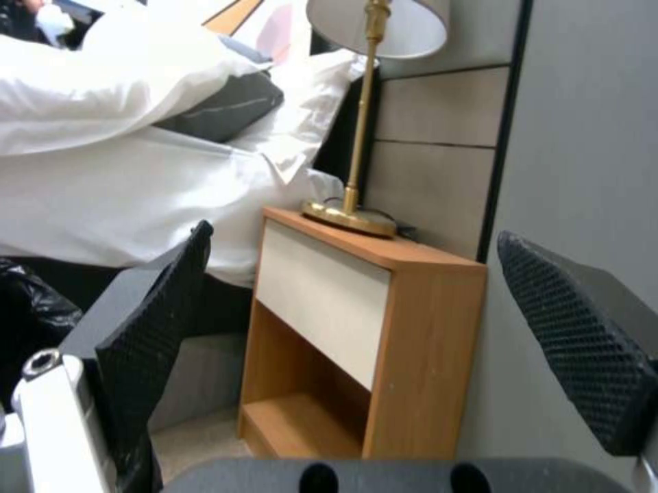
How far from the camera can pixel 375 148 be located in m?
0.934

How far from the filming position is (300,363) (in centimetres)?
88.8

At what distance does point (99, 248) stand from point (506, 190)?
767 millimetres

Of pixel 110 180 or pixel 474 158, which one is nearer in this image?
pixel 110 180

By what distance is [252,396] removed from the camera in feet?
2.652

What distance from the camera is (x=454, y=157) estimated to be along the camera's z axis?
29.35 inches

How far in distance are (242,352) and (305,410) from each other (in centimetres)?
19.6

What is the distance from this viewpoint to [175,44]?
667mm

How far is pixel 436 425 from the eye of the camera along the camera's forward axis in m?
0.643

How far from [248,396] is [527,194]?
68.6cm

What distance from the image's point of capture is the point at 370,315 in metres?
0.507

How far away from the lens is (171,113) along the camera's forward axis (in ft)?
2.187

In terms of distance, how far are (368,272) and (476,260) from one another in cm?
31.1

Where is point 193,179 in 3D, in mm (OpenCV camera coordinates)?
(-281, -105, 688)

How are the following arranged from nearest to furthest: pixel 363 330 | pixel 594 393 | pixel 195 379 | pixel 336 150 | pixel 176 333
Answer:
pixel 594 393 → pixel 176 333 → pixel 363 330 → pixel 195 379 → pixel 336 150

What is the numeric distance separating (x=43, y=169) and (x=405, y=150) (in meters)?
0.732

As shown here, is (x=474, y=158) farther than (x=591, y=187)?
Yes

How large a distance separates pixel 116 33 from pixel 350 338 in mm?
704

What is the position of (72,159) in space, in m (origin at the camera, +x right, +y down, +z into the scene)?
(-0.426, -0.109, 0.548)

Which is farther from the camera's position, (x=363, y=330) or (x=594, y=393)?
(x=363, y=330)

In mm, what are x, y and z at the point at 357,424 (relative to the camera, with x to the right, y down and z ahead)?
(69, 328, 823)

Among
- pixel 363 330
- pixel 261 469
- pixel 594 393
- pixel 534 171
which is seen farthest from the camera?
pixel 534 171

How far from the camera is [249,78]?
0.798 metres
